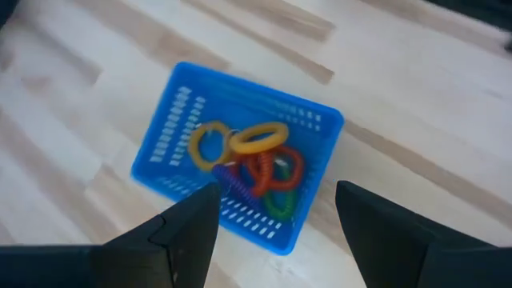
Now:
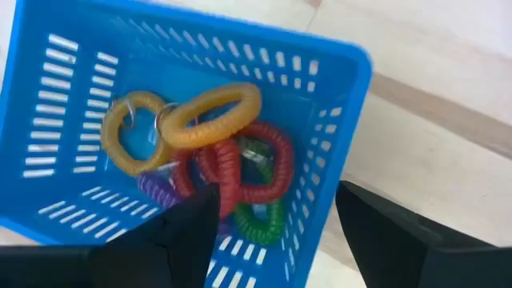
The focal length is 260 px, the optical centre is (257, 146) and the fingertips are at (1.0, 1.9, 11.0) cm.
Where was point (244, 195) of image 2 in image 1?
[271, 184]
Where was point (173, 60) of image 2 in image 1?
[239, 104]
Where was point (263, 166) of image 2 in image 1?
[286, 171]
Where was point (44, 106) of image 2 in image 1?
[168, 123]
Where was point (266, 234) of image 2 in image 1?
[283, 213]
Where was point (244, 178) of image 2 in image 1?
[273, 174]
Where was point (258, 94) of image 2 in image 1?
[286, 128]
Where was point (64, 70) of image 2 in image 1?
[181, 105]
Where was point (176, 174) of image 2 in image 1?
[231, 169]
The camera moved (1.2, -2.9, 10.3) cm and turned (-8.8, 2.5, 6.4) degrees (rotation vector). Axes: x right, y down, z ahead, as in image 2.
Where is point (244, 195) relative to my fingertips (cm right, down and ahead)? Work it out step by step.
Match in image 1: (271, 184)
Lens distortion: small
With the camera's turn undone = (271, 184) rotated by (8.8, -2.5, -6.4) degrees = (261, 143)
Shift in y = 143 − 195 = -52 px
Pixels from centre = 143 − 146 = -3 px
Depth = (focal length × move down − pixels from centre × move ahead) ÷ shift = (260 × (-2.9) − (-3) × 10.3) ÷ (-52) = (-754 − (-30.9)) ÷ (-52) = -723.1 ÷ (-52) = 13.9 cm
Right of the camera = (x − centre x) × depth ÷ focal length = (244 − 257) × 13.9 ÷ 260 = -0.7 cm
Down from the camera = (y − centre y) × depth ÷ focal length = (195 − 146) × 13.9 ÷ 260 = 2.6 cm
From the fingertips = (right, down, depth) − fingertips = (-0.7, 2.6, 13.9) − (1.0, 1.9, 11.0) = (-1.7, 0.7, 2.9) cm
Would closing now pinch that exact spot? no
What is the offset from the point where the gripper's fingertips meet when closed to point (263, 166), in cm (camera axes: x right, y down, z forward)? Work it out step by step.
Match in image 1: (286, 171)
Lens distortion: small
With the camera's turn undone = (286, 171) rotated by (8.8, -2.5, -6.4) degrees = (275, 128)
Shift in y = 128 − 166 = -38 px
Pixels from centre = 128 − 146 = -18 px
Depth = (focal length × move down − pixels from centre × move ahead) ÷ shift = (260 × (-2.9) − (-18) × 10.3) ÷ (-38) = (-754 − (-185.4)) ÷ (-38) = -568.6 ÷ (-38) = 15.0 cm
Right of the camera = (x − centre x) × depth ÷ focal length = (263 − 257) × 15.0 ÷ 260 = 0.3 cm
Down from the camera = (y − centre y) × depth ÷ focal length = (166 − 146) × 15.0 ÷ 260 = 1.2 cm
From the fingertips = (right, down, depth) − fingertips = (0.3, 1.2, 15.0) − (1.0, 1.9, 11.0) = (-0.7, -0.7, 4.0) cm
Would closing now pinch that exact spot? no
